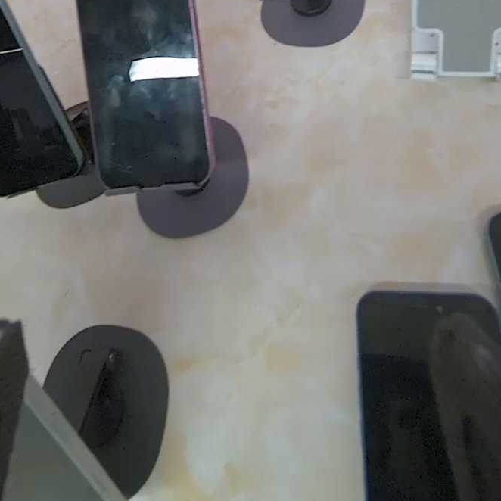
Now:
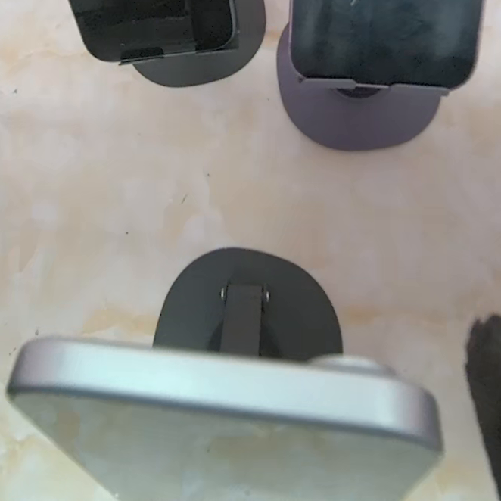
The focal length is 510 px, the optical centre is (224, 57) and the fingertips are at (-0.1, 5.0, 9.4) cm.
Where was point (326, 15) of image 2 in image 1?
[115, 145]
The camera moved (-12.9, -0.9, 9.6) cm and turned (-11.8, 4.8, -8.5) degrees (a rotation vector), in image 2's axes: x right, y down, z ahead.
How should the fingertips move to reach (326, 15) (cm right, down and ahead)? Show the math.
Same point in image 1: (115, 145)
Lens distortion: small
Corrected for the turn = (115, 145) rotated by (11.8, -4.8, 8.5) degrees = (67, 20)
Disparity in x = 67 − 326 = -259 px
Pixels from centre = 67 − 224 = -157 px
Depth = (focal length × move right − pixels from centre × move ahead) ÷ disparity = (510 × (-12.9) − (-157) × 9.6) ÷ (-259) = (-6579 − (-1507.2)) ÷ (-259) = -5071.8 ÷ (-259) = 19.6 cm
Right of the camera = (x − centre x) × depth ÷ focal length = (326 − 224) × 19.6 ÷ 510 = 3.9 cm
Down from the camera = (y − centre y) × depth ÷ focal length = (15 − 57) × 19.6 ÷ 510 = -1.6 cm
From the fingertips = (right, down, depth) − fingertips = (3.9, -1.6, 19.6) − (-0.1, 5.0, 9.4) = (4.0, -6.6, 10.2) cm
Between the fingers? no
